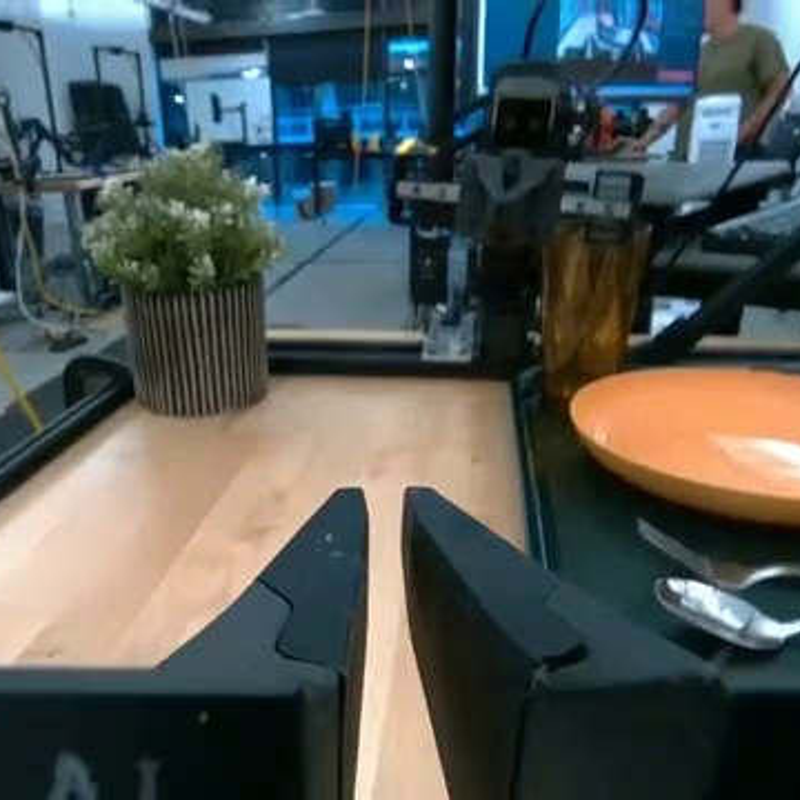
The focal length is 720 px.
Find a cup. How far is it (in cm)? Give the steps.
Location: (594, 254)
Opposite edges: (543, 310), (634, 310)
Size in the image = 634 - 543 = 91 px
Physical size ≈ 7.5 cm
Distance from the camera = focal length · physical size / size in the image = 720 · 7.5 / 91 = 59.3 cm
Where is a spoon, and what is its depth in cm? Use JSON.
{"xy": [698, 603], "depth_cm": 34.7}
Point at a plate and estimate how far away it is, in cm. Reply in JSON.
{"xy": [778, 447], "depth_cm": 53.6}
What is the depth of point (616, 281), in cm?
59.6
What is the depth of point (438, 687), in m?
0.084
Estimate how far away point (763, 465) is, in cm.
51.4
